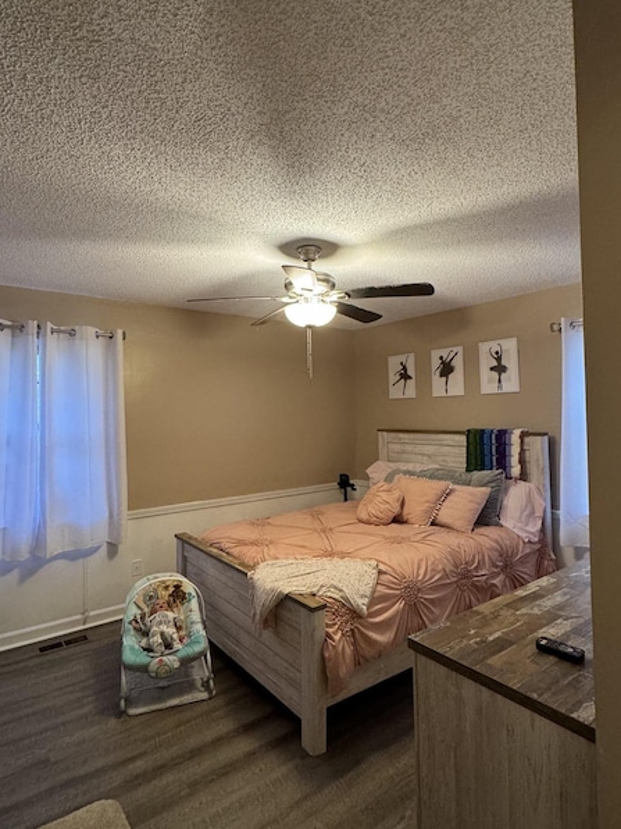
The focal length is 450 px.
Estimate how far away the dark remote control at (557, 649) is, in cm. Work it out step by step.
Edges: (535, 641), (585, 659)
Real size across the line of sight ≈ 12.8 cm
Size in pixels = √((585 − 535)² + (659 − 641)²) = 53 px
Depth = focal length × real size ÷ size in pixels = 450 × 12.8 ÷ 53 = 108.7 cm
